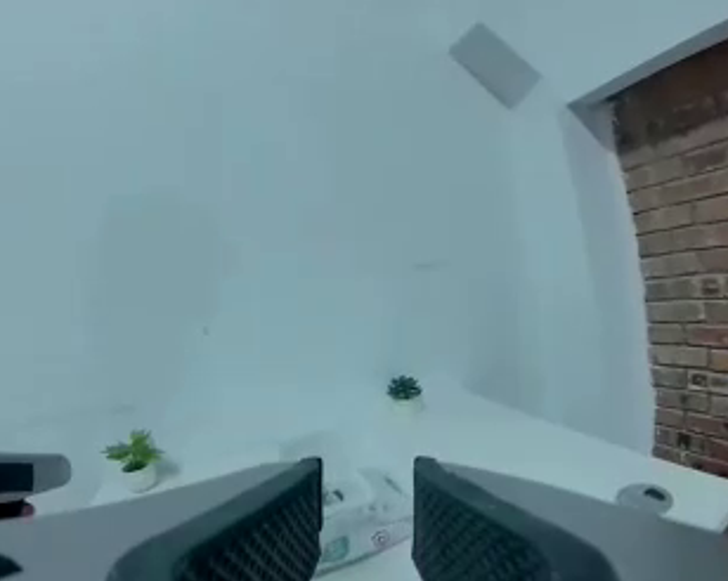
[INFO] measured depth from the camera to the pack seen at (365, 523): 346 mm
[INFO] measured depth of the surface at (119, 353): 570 mm
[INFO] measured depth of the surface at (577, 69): 650 mm
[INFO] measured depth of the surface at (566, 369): 810 mm
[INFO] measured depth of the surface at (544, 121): 763 mm
